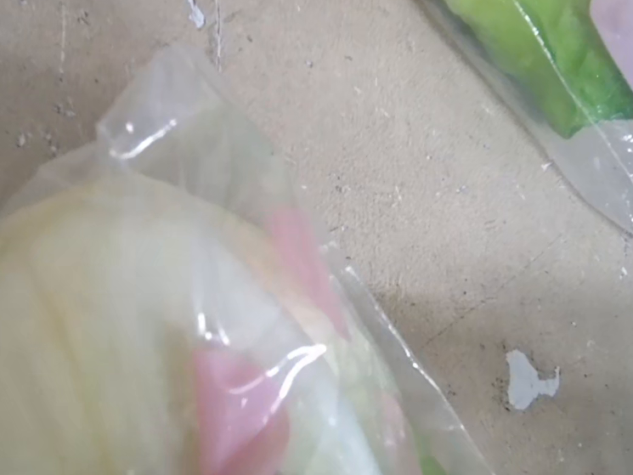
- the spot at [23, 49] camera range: 15 cm.
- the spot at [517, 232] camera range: 23 cm.
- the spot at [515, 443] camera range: 20 cm.
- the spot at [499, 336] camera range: 21 cm.
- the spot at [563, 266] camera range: 24 cm.
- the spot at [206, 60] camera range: 18 cm.
